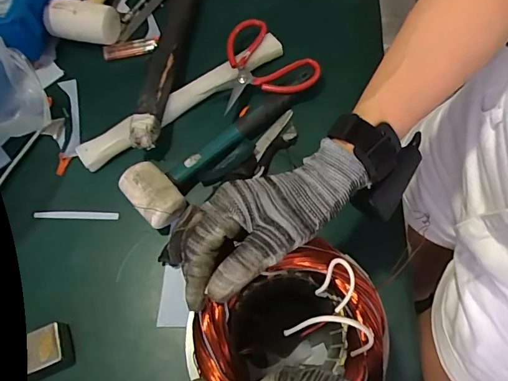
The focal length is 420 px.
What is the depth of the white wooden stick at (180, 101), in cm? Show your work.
Edges: (81, 162), (280, 43)
True span ≈ 30.9 cm
Span in pixels = √((280 - 81)² + (162 - 43)²) = 232 px
Distance from the camera = focal length × true span / span in pixels = 420 × 30.9 / 232 = 55.9 cm
